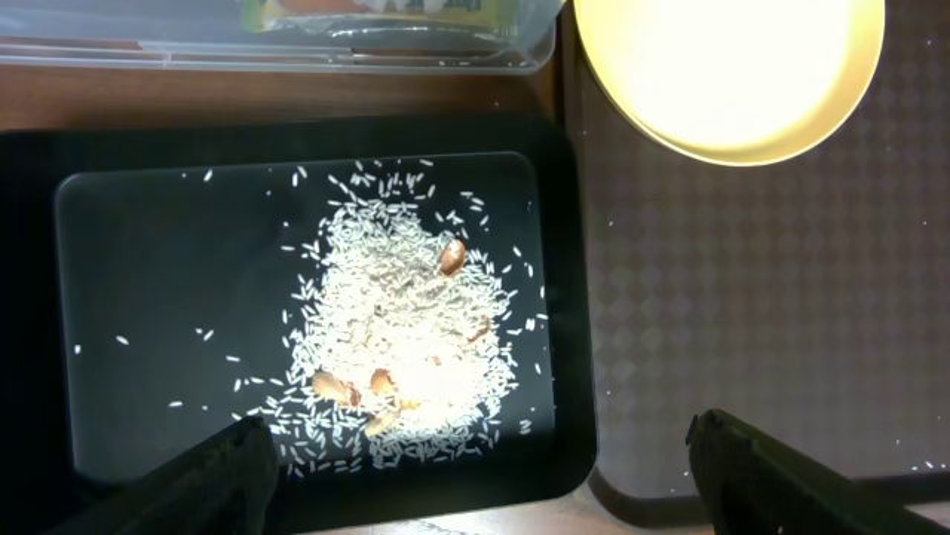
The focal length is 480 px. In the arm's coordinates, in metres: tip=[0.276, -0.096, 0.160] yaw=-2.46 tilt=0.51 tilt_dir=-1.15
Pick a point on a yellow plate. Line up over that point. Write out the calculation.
Yellow plate: pixel (734, 76)
Spot straight below the gripper: (431, 342)
Offset right in the image ≈ 0.175 m
Offset up in the image ≈ 0.155 m
Image right, in the arm's axes = (cos(yaw), sin(yaw)) = (cos(-2.46), sin(-2.46)) = (-0.777, -0.630)
Image up, in the arm's axes = (-sin(yaw), cos(yaw)) = (0.630, -0.777)
Move = offset right × image right + offset up × image up = 0.175 × (-0.777, -0.630) + 0.155 × (0.630, -0.777) = (-0.038, -0.231) m
Target = tip + move = (0.276, -0.096) + (-0.038, -0.231) = (0.238, -0.327) m
Length of the move = √((-0.038)² + (-0.231)²) = 0.234 m
Lined up already (within 0.02 m)? 0.234 ≥ 0.02, so no
